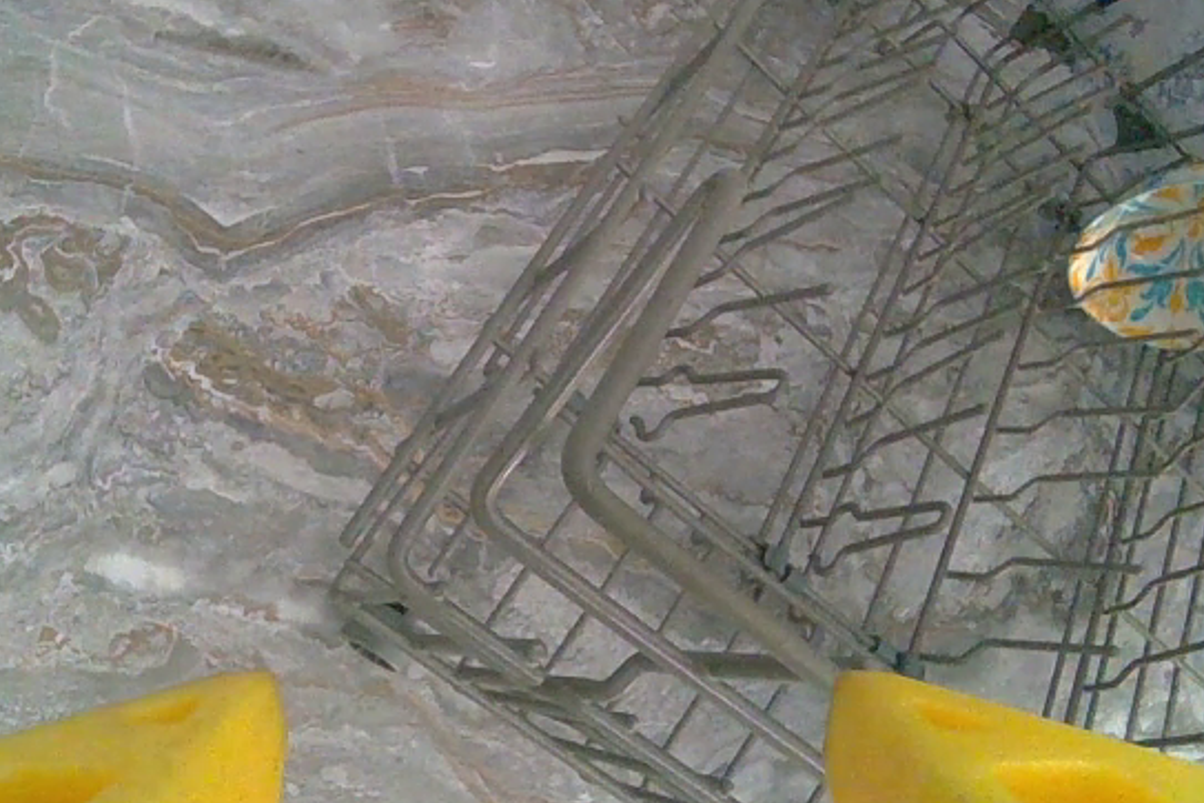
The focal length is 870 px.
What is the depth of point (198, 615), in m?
0.314
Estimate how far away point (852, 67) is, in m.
0.529
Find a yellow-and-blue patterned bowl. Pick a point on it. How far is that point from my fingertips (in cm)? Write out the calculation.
Where the fingertips would meet: at (555, 721), depth ≈ 9.3 cm
Yellow-and-blue patterned bowl: at (1176, 236), depth ≈ 50.9 cm
Ahead = object depth - fingertip depth = 50.9 - 9.3 = 41.6 cm
Right of the fingertips ≈ 37.4 cm
Down from the fingertips ≈ -12.8 cm
Total distance = √(ahead² + right² + down²) = √(41.6² + 37.4² + (-12.8)²) = 57.4 cm
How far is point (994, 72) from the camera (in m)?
0.537
